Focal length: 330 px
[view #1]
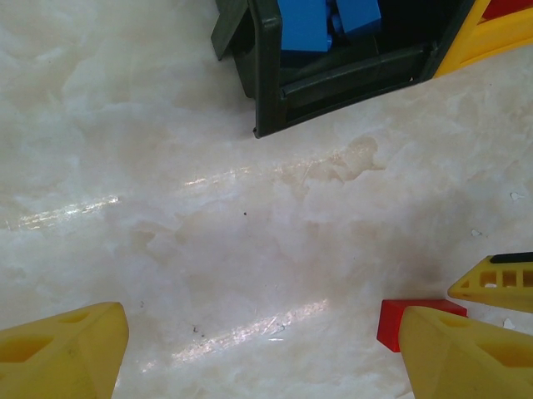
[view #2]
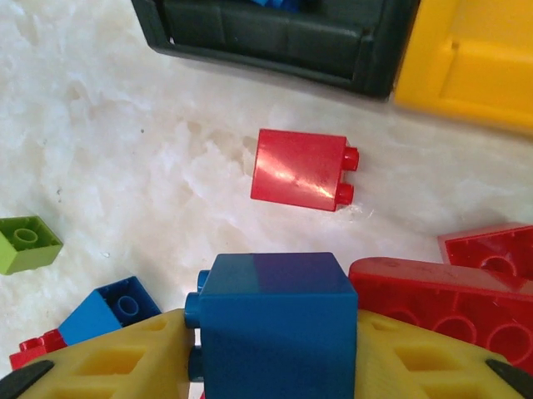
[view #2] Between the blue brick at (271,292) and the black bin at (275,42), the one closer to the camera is the blue brick.
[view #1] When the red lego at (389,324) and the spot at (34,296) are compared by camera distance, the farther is the red lego at (389,324).
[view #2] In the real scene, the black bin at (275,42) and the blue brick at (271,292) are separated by 0.106 m, point to point.
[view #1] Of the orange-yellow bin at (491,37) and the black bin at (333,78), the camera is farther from the orange-yellow bin.
